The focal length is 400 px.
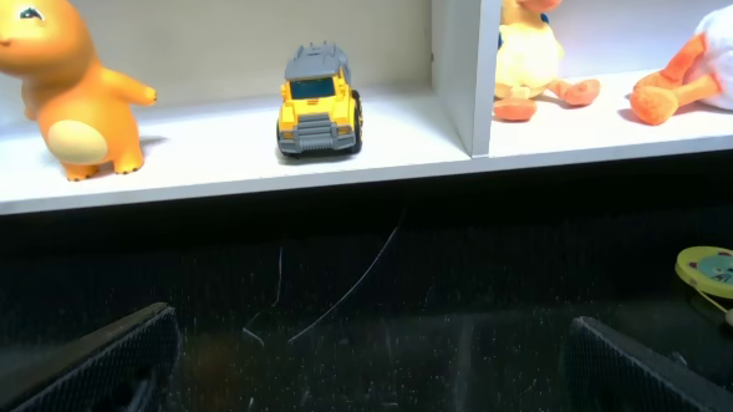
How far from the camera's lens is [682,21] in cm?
43.2

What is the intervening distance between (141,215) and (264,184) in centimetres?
22.5

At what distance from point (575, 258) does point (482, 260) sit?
7.6cm

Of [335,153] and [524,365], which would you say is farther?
[335,153]

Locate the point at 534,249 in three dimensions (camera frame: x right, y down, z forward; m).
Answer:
(0.146, 0.038, 0.354)

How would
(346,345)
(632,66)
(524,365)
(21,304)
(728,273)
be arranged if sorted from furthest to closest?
(632,66) → (21,304) → (728,273) → (346,345) → (524,365)

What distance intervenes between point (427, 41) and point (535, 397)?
0.358 metres

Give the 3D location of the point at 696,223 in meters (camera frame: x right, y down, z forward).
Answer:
(0.295, 0.016, 0.369)

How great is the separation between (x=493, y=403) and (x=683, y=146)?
24.5 cm

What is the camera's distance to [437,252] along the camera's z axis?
14.19 inches

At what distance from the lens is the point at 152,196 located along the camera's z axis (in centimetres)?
30.4

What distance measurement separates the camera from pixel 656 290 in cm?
30.7

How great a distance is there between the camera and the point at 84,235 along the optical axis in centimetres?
42.1

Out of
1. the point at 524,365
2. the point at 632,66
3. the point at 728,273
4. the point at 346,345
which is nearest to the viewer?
the point at 524,365

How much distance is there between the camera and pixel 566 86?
0.370 meters

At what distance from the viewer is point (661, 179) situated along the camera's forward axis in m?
0.433

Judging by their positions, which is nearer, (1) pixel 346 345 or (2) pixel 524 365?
(2) pixel 524 365

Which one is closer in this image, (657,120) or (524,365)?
(524,365)

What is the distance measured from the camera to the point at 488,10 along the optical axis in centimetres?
25.5

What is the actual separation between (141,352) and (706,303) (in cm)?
36.3

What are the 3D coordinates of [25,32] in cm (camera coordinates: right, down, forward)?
(-22.6, -11.4, 25.8)

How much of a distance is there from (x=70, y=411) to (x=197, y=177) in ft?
0.878

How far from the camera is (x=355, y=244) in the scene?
376mm
